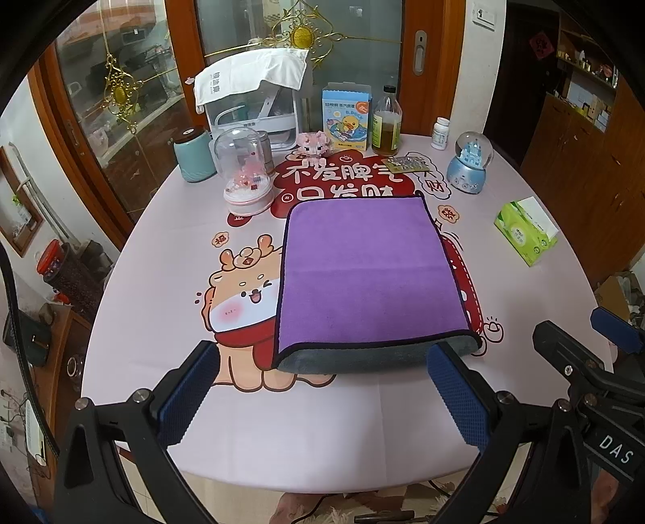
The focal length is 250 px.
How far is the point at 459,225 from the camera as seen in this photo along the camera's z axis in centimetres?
45.5

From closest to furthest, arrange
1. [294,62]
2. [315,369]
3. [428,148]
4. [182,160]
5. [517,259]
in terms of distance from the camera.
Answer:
[315,369]
[517,259]
[294,62]
[182,160]
[428,148]

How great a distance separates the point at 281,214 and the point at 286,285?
174 mm

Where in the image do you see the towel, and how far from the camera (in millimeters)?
[369, 278], 386 millimeters

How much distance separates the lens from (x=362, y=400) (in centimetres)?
28.5

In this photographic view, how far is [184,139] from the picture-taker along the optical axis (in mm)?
489

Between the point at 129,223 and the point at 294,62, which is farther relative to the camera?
the point at 129,223

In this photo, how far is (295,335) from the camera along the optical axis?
336 mm

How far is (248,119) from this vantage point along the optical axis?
55.0 centimetres

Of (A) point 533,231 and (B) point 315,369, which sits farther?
(A) point 533,231

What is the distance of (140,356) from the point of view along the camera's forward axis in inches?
12.51

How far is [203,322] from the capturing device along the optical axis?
13.94 inches

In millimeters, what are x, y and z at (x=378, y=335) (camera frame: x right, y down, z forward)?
(80, 86, 333)

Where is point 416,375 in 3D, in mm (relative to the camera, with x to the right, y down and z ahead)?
(129, 139, 298)

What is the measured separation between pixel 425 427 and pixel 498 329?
20.0 centimetres

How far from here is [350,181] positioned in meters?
0.54

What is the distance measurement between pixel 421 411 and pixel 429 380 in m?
0.04

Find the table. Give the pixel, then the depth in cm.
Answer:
(161, 282), 40.0 cm

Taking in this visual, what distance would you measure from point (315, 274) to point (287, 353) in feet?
0.46
